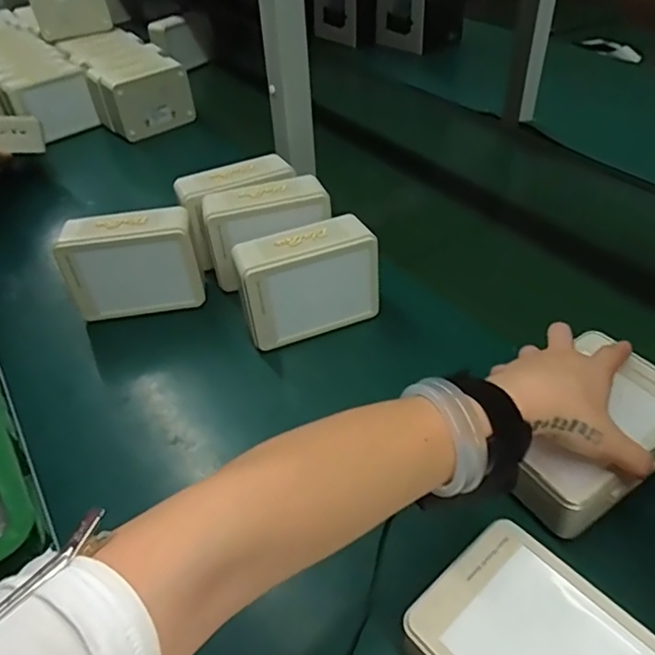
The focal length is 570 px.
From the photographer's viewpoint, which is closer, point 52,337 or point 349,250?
point 349,250

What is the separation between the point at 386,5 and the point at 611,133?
0.57m

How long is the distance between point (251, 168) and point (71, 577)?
0.53 m

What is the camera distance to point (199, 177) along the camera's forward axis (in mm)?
649

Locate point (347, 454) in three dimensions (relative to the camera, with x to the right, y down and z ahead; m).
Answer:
(0.009, 0.060, 0.266)

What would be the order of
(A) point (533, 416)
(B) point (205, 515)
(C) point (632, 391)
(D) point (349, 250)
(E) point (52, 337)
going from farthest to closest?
(E) point (52, 337) → (D) point (349, 250) → (C) point (632, 391) → (A) point (533, 416) → (B) point (205, 515)

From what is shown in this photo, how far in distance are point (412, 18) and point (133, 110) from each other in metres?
0.61

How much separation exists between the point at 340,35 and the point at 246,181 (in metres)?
0.80

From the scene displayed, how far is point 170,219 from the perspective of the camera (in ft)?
1.92

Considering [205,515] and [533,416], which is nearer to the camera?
[205,515]

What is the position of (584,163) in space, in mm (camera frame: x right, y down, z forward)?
(410, -262, 903)

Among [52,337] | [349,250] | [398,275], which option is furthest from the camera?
[398,275]

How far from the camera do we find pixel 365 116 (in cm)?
132.6

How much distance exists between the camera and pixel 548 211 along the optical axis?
3.150 ft

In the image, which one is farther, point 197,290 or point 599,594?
point 197,290

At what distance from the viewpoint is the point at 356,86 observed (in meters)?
1.30

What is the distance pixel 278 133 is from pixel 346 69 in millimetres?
720

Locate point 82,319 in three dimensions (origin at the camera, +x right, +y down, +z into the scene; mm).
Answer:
(-271, -9, 625)

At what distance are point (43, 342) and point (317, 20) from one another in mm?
990

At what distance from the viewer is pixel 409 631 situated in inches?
13.46

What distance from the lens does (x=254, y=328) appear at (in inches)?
22.13

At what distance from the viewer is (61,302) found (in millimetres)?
646

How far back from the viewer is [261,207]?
60.0 cm
